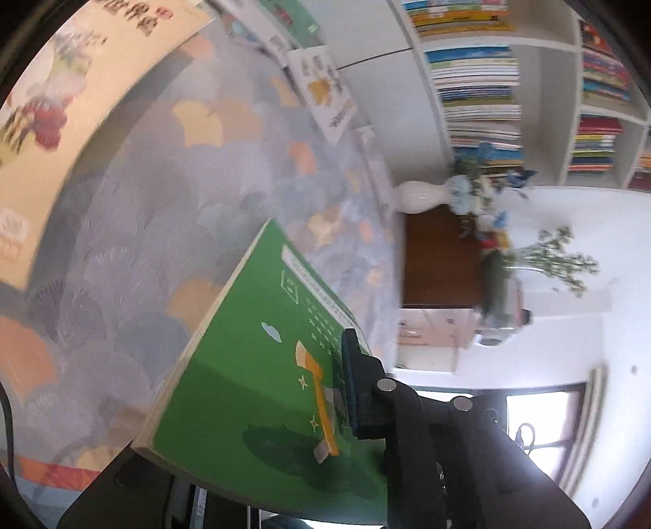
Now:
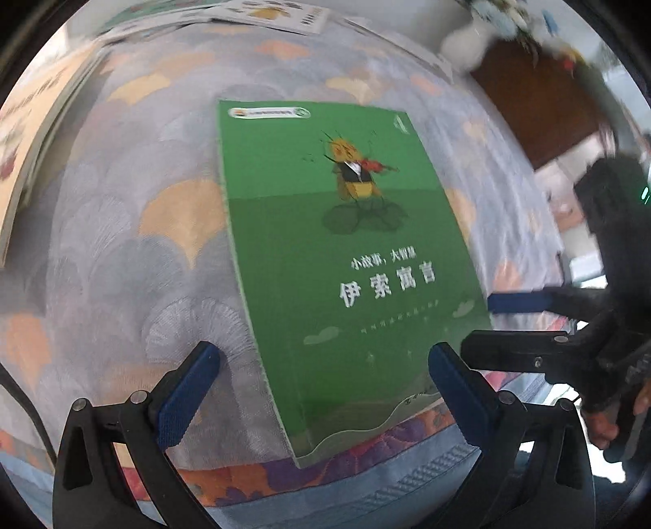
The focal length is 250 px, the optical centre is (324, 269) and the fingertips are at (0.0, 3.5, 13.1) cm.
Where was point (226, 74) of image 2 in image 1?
[260, 170]
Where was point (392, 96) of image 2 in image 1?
[339, 242]
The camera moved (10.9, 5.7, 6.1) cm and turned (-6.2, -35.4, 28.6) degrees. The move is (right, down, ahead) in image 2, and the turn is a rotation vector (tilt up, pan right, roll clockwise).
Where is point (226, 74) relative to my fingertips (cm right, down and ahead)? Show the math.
In image 1: (260, 170)
Lens distortion: too large to triangulate
Depth ≈ 14.9 cm
Right of the camera ≈ -8.2 cm
Down from the camera ≈ -16.3 cm
From the fingertips = (right, down, depth) - fingertips = (-8.2, -16.3, 14.9) - (0.0, 3.5, 13.1) = (-8.2, -19.8, 1.8) cm
Would the fingertips close on that exact spot? no
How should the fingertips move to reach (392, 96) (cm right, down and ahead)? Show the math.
In image 1: (339, 242)
Lens distortion: too large to triangulate
Depth ≈ 20.9 cm
Right of the camera ≈ 7.2 cm
Down from the camera ≈ -18.2 cm
From the fingertips = (right, down, depth) - fingertips = (7.2, -18.2, 20.9) - (0.0, 3.5, 13.1) = (7.2, -21.7, 7.8) cm
Would the fingertips close on that exact spot? no
